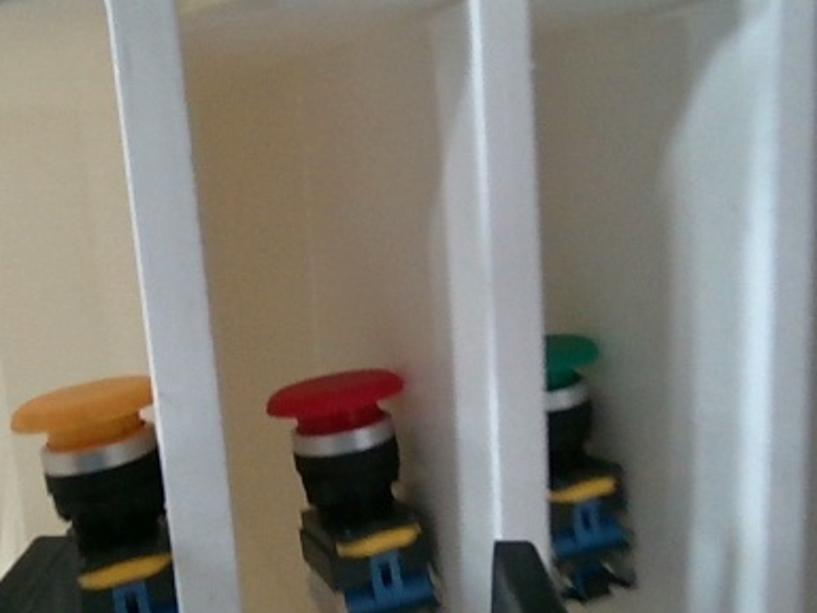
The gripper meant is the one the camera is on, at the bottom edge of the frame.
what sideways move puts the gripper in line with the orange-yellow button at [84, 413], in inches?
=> Estimate: 1.9 in to the left.
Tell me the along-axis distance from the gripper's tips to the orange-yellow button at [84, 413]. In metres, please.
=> Roughly 0.032 m.
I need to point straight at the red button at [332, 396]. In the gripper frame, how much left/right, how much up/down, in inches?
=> Move 0.4 in to the right and 1.1 in up.
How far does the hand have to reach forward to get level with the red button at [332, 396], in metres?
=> 0.060 m forward.
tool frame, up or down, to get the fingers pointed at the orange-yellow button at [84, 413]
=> It's up in the gripper's frame.
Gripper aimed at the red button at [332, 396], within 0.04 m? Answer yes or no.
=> Yes.
